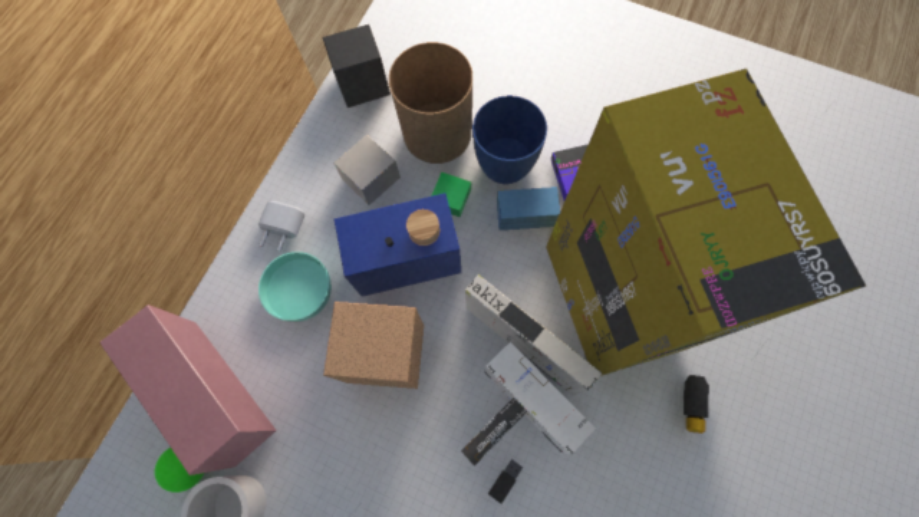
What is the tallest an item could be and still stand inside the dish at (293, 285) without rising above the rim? 15 millimeters
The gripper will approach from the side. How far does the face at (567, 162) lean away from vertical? 90 degrees
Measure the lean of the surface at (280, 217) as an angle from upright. 89 degrees
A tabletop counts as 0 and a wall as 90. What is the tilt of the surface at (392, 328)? 0 degrees
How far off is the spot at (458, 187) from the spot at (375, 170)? 85 millimeters
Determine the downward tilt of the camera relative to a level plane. 72 degrees
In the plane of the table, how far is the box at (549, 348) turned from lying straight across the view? 40 degrees
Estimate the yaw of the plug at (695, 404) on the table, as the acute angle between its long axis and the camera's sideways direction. 81 degrees
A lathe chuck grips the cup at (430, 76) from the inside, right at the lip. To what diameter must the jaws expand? 75 millimeters
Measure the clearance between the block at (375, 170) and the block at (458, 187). 43 millimeters
